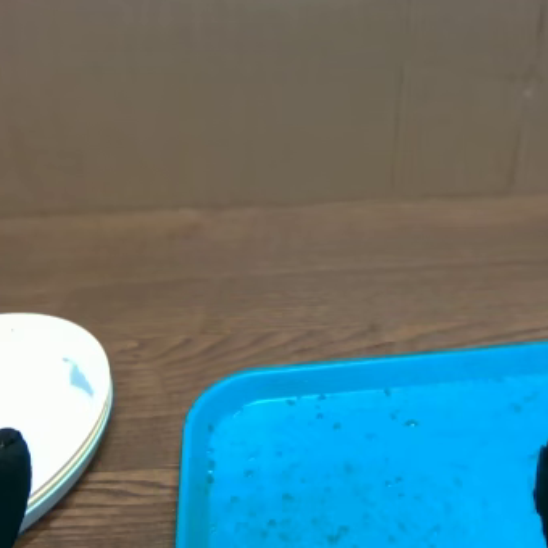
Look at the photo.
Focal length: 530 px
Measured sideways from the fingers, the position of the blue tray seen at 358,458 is 4.1 cm to the right.
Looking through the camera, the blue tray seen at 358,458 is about 29.2 cm away.
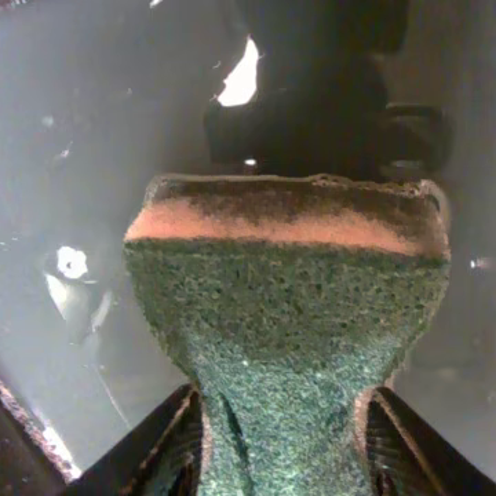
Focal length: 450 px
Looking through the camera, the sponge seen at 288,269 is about 7.2 cm away.
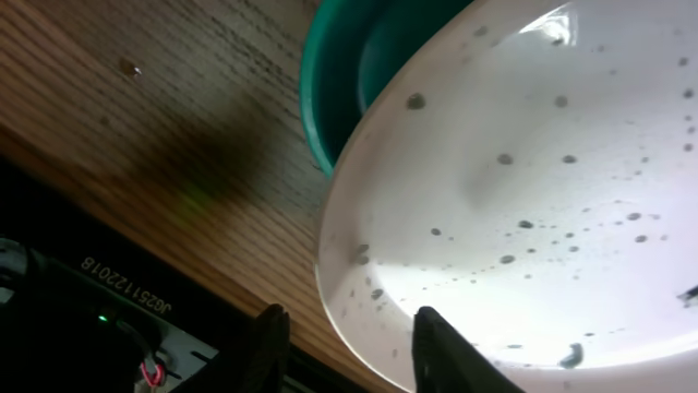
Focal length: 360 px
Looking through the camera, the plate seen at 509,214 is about 10.9 cm away.
